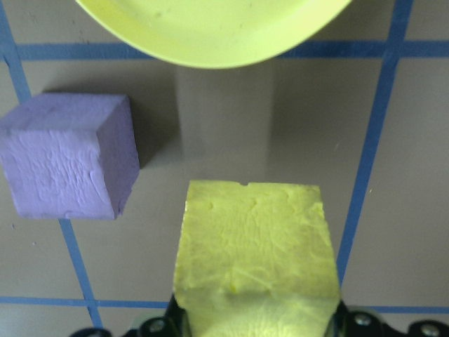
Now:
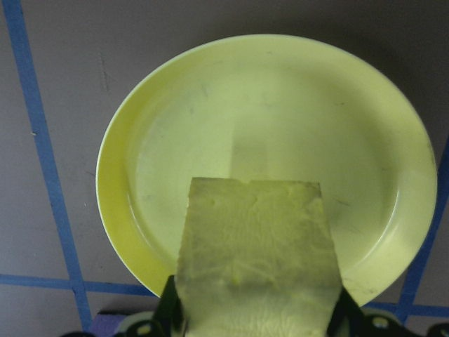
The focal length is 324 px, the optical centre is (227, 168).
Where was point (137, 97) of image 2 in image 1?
out of view
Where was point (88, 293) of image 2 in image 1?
[23, 64]
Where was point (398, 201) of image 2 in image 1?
out of view
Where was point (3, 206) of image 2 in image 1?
out of view
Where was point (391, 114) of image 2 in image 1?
out of view
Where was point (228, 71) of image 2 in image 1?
out of view
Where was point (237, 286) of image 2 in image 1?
moved
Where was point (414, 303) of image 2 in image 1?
[404, 39]
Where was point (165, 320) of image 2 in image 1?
on the gripper
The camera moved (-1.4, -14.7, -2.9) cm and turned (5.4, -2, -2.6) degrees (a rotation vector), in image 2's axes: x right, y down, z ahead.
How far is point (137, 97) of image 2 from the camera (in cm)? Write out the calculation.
Match in image 1: out of view, so can't triangulate
Depth by eye ≈ 16.7 cm
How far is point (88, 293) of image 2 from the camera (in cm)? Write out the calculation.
Match in image 1: (23, 64)
Lens distortion: small
Corrected for the turn = (23, 64) rotated by (-5.4, 2, 2.6) degrees = (47, 90)
Shift in y = 90 - 293 = -203 px
Pixels from centre = 90 - 168 = -78 px
Depth = (focal length * move down - pixels from centre * move ahead) / shift = (324 * (-14.7) - (-78) * (-2.9)) / (-203) = (-4762.8 - 226.2) / (-203) = -4989 / (-203) = 24.6 cm
